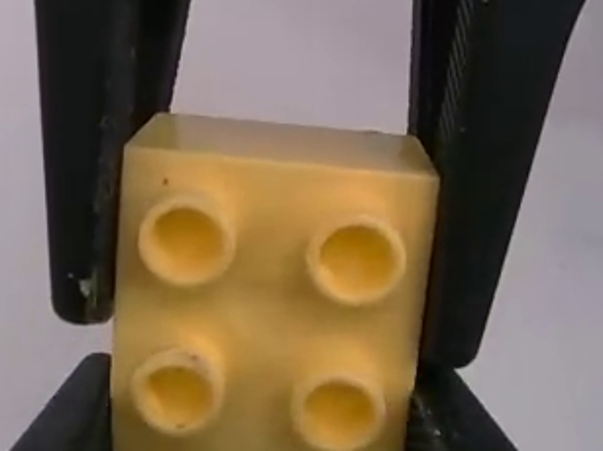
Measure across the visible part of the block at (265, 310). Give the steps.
True size ≈ 3.1 cm
Opposite edges: (116, 294), (419, 328)
Apparent size = √((419 − 116)² + (328 − 294)²) = 305 px
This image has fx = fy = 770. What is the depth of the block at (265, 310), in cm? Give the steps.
Distance from the camera = focal length × true size / apparent size = 770 × 3.1 / 305 = 7.8 cm
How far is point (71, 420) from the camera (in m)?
0.073
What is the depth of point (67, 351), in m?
0.323
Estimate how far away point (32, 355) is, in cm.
32.0
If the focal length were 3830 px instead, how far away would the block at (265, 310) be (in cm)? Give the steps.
Distance from the camera = focal length × true size / apparent size = 3830 × 3.1 / 305 = 38.9 cm
